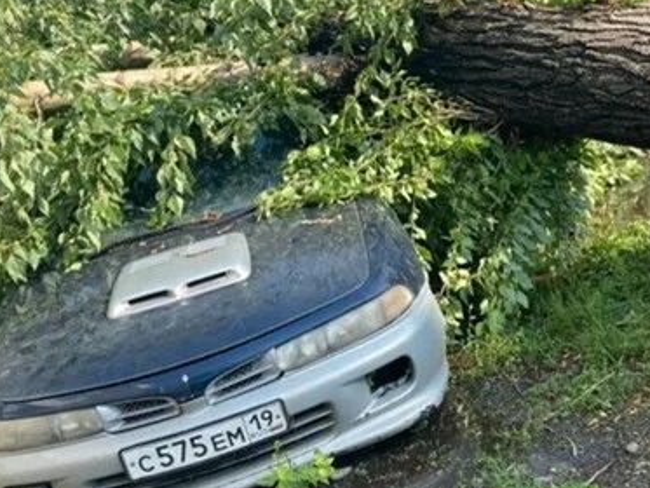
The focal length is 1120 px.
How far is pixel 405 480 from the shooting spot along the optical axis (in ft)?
12.8

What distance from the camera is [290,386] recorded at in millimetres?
3740

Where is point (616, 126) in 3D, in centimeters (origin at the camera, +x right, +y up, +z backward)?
(125, 50, -471)

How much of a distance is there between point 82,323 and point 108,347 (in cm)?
30

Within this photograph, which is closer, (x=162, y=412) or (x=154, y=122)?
(x=162, y=412)

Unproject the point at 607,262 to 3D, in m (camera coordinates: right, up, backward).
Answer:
(1.31, -0.09, -5.12)

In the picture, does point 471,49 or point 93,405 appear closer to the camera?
point 93,405

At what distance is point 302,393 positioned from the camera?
147 inches

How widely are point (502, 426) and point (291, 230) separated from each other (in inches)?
43.3

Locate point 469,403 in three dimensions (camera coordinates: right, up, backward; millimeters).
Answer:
(551, -602, -4282)

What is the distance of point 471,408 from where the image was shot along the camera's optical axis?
424 cm

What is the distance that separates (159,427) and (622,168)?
3.39m

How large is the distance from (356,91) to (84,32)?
1.38 m

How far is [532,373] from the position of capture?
4368mm

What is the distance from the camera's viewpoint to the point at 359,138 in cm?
487

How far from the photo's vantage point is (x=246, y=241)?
438 centimetres

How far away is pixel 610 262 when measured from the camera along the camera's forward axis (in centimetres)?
511

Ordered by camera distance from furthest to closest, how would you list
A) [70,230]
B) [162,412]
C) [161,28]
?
[161,28] > [70,230] > [162,412]

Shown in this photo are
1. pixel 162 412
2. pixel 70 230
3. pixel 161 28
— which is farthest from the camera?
pixel 161 28

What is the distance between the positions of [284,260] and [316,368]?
533 millimetres

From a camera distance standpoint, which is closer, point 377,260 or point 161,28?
point 377,260

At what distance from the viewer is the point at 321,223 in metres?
4.40

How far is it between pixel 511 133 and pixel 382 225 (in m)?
1.17
